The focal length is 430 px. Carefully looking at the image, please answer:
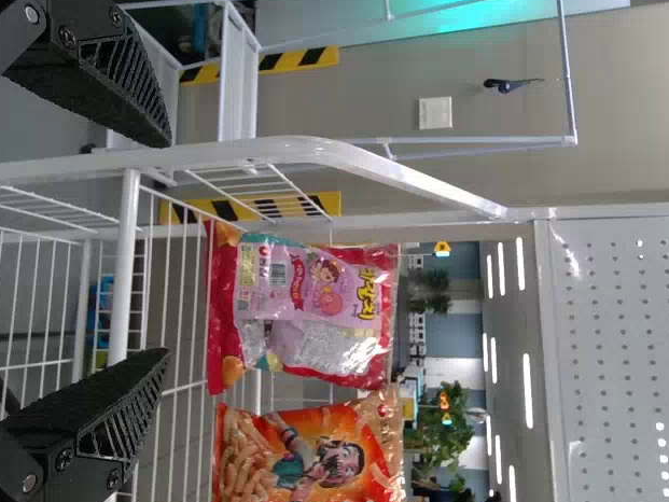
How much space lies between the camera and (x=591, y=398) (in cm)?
45.0

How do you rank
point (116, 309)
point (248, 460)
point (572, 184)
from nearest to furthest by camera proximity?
point (116, 309) → point (248, 460) → point (572, 184)

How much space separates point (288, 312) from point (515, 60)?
1508 mm

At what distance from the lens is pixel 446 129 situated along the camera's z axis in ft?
5.059

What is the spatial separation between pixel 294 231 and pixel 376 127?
1.183 m

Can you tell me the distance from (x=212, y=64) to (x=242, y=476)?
5.773ft

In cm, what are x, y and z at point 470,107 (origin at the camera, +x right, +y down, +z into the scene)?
(49.7, -52.7, 153.5)

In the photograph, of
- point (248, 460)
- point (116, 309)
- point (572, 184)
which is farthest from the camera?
point (572, 184)

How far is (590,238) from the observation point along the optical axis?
0.473 metres

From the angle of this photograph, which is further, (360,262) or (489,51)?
(489,51)

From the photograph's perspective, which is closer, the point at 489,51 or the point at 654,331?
the point at 654,331

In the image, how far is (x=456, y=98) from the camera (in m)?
1.553

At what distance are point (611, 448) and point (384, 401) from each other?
0.241 meters

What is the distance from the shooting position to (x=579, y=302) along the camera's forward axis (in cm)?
46.6

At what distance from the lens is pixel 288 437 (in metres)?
0.450

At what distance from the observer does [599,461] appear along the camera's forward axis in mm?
441

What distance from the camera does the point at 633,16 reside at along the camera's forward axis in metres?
1.442

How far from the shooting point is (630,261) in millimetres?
461

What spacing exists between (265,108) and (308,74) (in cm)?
22.4

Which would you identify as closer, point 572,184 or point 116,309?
point 116,309

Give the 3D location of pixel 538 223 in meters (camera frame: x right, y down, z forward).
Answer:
(0.236, -0.032, 0.487)

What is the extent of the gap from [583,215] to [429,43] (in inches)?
54.07

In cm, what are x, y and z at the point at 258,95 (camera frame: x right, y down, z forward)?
(-32.1, -65.6, 177.1)
